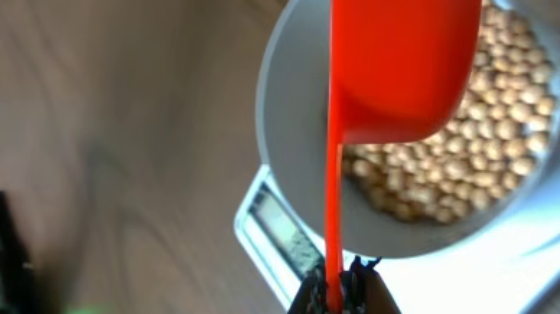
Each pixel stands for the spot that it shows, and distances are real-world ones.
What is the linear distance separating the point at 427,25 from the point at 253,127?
248 mm

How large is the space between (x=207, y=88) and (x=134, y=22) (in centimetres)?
14.4

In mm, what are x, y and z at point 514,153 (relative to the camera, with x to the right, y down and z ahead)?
(85, -1, 162)

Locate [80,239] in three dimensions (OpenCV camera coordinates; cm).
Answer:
(-19.1, 8.0, 47.6)

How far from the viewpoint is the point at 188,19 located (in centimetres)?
39.6

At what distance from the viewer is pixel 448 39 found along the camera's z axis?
0.274 feet

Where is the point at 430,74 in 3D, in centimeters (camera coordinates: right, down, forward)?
(2.8, -1.5, 8.4)

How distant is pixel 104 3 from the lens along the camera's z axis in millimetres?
506

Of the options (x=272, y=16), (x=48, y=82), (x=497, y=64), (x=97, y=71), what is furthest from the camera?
(x=48, y=82)

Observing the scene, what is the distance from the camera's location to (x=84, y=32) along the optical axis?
0.530 meters

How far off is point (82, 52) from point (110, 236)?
0.214 metres

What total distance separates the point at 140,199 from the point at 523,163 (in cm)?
32.5

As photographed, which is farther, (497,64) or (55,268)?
(55,268)

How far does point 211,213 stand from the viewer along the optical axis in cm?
34.6

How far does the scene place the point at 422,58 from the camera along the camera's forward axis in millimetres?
83

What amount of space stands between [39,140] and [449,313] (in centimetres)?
52.2

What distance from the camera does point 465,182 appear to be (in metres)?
0.175

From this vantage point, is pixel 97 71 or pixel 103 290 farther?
pixel 97 71

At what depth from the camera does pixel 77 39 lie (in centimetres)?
54.1

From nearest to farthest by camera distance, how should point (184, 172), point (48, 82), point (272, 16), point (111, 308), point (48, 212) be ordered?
point (272, 16), point (184, 172), point (111, 308), point (48, 212), point (48, 82)

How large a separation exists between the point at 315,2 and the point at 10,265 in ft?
1.629

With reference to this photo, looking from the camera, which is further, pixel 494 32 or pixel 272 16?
pixel 272 16

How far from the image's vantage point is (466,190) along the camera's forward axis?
0.173 m
